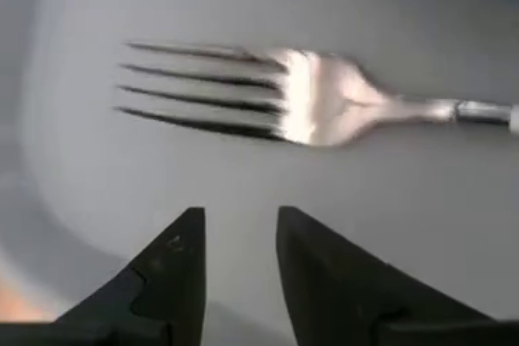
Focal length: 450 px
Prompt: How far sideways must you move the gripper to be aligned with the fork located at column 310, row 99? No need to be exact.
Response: 0.02 m to the right to line up with the fork located at column 310, row 99.

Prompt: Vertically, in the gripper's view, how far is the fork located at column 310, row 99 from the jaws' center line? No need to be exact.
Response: Jog 0.03 m up.

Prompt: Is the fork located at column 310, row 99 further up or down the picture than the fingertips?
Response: In the picture, the fork located at column 310, row 99 appears further up.

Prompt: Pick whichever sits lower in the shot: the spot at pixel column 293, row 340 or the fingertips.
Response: The spot at pixel column 293, row 340 is lower in the shot.

